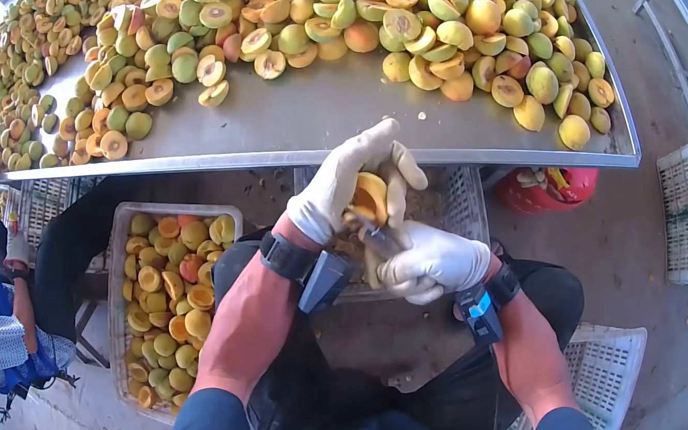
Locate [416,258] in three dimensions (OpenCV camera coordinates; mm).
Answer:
(70, 42, 301)

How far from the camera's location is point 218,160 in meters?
0.45

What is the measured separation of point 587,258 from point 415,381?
64.8 centimetres

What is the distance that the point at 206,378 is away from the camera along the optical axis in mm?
279

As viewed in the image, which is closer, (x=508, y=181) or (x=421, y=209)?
(x=508, y=181)

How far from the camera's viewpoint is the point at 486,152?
1.326 feet

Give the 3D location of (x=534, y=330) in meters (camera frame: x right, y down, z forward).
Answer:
(0.217, 0.134, 0.297)

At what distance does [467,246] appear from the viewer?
310mm

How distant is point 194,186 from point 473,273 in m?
0.86

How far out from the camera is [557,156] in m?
0.40

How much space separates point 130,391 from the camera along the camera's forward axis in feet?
1.87

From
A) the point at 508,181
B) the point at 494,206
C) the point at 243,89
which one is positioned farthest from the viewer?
the point at 494,206

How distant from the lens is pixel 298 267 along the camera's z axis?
1.042 ft

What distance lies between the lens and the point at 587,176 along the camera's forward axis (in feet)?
1.76

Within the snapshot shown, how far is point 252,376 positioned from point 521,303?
0.31m

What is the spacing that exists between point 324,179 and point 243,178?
658 mm

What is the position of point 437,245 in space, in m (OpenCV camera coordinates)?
(0.092, 0.030, 0.303)

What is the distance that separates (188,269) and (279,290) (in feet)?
1.27

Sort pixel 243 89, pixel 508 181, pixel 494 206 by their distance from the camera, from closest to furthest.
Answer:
pixel 243 89, pixel 508 181, pixel 494 206

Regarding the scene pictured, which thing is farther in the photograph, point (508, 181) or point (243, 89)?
point (508, 181)

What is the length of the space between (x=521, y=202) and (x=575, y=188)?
6.58 inches

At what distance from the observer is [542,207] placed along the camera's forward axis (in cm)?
66.8
